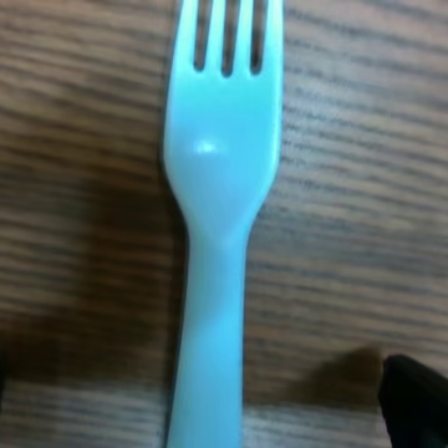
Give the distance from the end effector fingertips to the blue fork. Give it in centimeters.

6.0 centimetres

